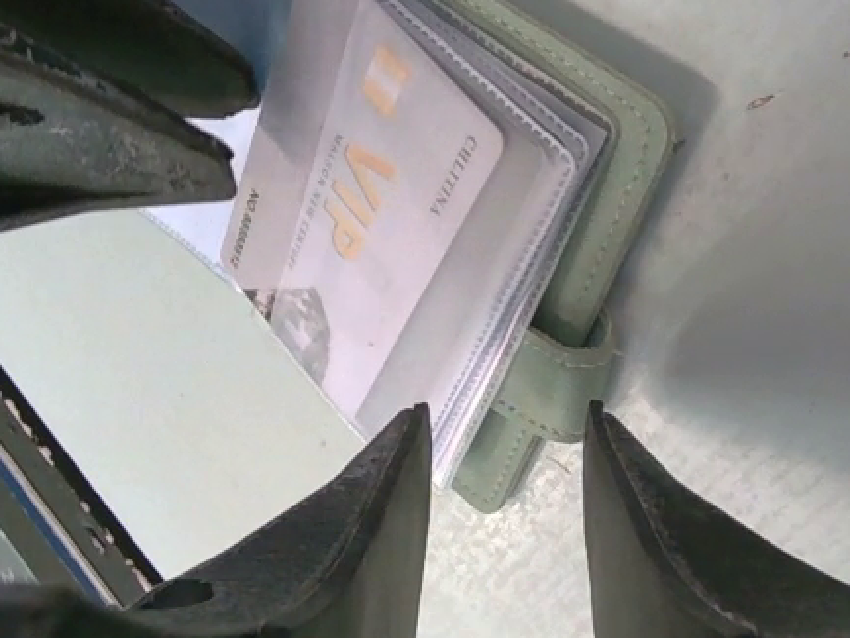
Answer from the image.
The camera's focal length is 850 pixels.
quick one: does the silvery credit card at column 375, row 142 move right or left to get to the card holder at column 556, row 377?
right
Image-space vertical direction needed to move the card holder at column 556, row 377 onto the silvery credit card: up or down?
up
